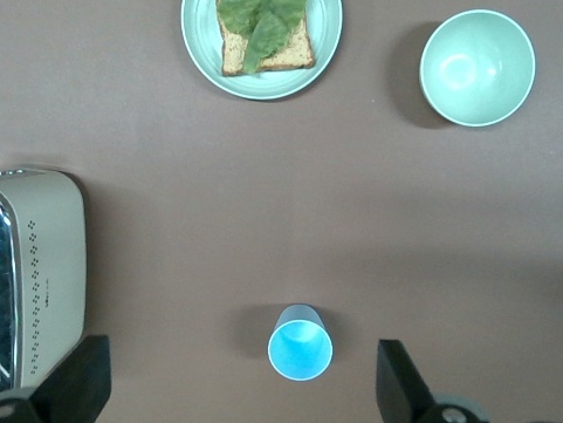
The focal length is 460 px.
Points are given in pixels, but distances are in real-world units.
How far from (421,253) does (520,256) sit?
5.27 inches

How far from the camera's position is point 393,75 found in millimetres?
584

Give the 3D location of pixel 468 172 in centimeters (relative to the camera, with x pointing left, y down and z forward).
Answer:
(-24.9, -5.2, 60.4)

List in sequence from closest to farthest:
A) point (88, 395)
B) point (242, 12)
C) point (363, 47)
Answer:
1. point (88, 395)
2. point (242, 12)
3. point (363, 47)

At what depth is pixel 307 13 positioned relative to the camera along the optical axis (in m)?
0.562

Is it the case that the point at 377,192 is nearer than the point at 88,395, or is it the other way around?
the point at 88,395

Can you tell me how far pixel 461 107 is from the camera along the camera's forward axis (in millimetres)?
569

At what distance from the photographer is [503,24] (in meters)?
0.530

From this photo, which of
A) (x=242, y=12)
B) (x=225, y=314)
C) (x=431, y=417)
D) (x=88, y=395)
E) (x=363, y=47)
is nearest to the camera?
(x=431, y=417)

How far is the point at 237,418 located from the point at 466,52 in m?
0.586

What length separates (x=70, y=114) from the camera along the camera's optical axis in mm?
589

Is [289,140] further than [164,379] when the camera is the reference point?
No

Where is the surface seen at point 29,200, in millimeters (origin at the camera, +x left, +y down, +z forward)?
(268, -11, 475)

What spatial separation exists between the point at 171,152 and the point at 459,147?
1.250ft

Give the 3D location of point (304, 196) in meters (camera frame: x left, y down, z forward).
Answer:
(-0.031, -0.021, 0.608)

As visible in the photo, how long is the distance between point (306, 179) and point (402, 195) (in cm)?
13.0

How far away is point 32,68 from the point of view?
0.579m

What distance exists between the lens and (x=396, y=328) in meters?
0.637

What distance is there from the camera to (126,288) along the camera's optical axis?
2.057ft

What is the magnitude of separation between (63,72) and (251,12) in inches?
10.20

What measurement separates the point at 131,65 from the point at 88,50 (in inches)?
2.34

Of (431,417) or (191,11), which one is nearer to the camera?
(431,417)

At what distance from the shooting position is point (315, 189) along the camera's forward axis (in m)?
0.607
